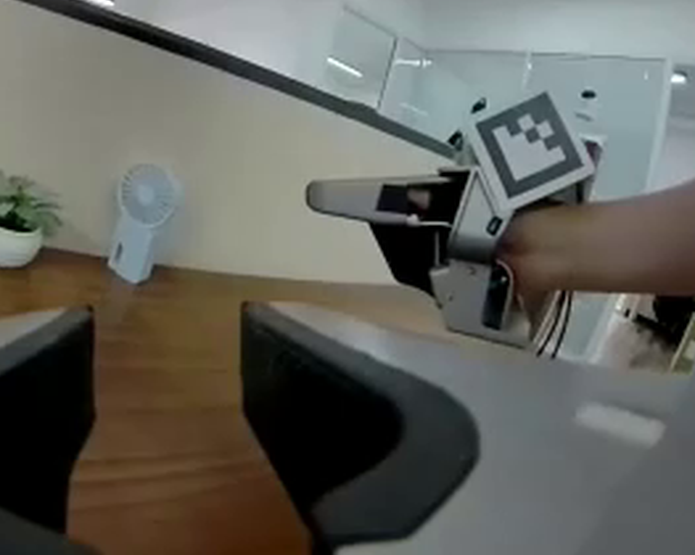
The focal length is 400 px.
Give the depth of the point at (x=249, y=125) relative to the camera.
[A] 1.394 meters
[B] 0.960 meters
[C] 0.661 meters
[D] 0.455 meters
[D]
What distance separates the point at (x=284, y=30) from the camera?
[A] 1.879 meters
[B] 3.258 meters
[B]
How far from the camera would you say the point at (x=421, y=96) is?
[A] 4.299 meters
[B] 2.176 meters
[A]
